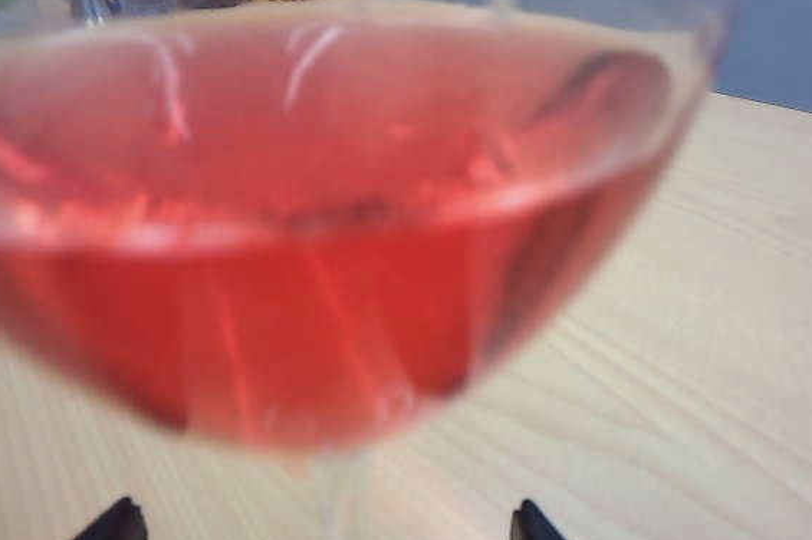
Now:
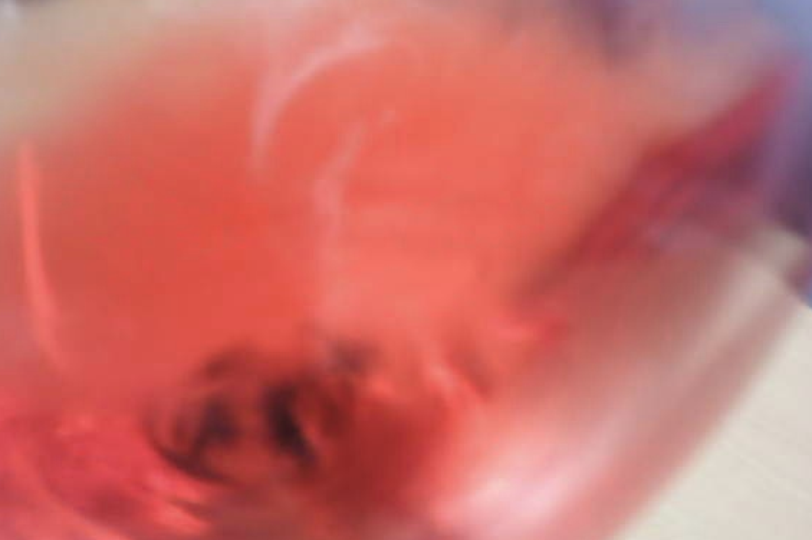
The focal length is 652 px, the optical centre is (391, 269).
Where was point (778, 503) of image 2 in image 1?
out of view
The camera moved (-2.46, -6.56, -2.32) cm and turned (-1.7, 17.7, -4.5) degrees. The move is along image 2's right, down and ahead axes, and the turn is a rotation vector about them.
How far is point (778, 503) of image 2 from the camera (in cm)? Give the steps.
Match in image 1: out of view, so can't triangulate
Depth by eye ≈ 31.4 cm
